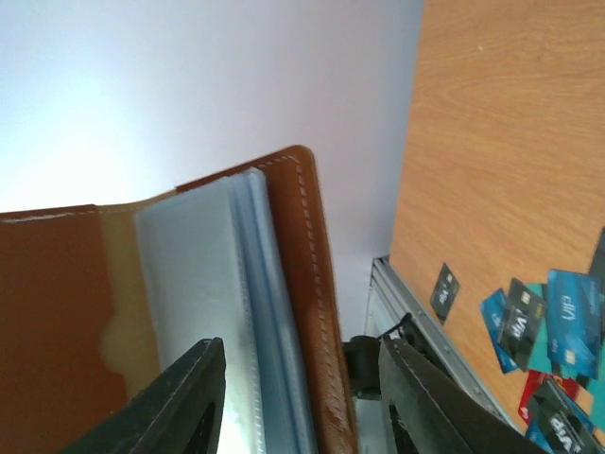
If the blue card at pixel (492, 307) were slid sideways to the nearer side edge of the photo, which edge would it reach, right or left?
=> Right
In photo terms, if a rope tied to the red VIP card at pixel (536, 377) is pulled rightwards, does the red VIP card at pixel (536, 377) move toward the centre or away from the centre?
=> Away from the centre
